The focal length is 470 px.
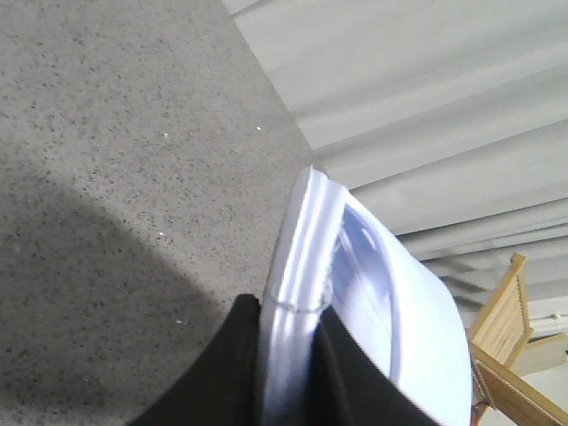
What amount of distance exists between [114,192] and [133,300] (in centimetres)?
6.8

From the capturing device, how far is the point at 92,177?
0.277m

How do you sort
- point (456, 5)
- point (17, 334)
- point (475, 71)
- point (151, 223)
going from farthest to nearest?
point (475, 71) > point (456, 5) > point (151, 223) > point (17, 334)

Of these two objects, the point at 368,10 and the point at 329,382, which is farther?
the point at 368,10

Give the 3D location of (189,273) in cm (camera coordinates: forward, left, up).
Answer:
(34.6, 7.0, -4.5)

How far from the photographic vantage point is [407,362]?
0.136 m

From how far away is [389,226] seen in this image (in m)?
0.927

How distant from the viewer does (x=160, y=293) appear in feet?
1.022

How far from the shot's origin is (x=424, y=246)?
1.013m

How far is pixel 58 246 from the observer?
245 millimetres

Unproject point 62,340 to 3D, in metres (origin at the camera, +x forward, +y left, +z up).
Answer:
(0.236, 0.109, -0.063)

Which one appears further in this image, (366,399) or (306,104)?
(306,104)

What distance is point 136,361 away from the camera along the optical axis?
0.914 ft

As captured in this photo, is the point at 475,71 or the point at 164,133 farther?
the point at 475,71

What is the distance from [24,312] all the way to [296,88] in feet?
1.607

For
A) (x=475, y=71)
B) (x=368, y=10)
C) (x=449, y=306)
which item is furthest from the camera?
(x=475, y=71)

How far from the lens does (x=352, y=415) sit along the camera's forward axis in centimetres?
6.9

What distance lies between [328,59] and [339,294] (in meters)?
0.514

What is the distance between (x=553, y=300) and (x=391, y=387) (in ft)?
4.336

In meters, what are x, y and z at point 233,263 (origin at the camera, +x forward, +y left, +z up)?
(0.410, 0.044, -0.044)

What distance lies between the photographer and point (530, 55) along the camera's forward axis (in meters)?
0.573

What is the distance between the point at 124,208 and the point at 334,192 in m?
0.223

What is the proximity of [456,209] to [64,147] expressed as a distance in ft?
2.435
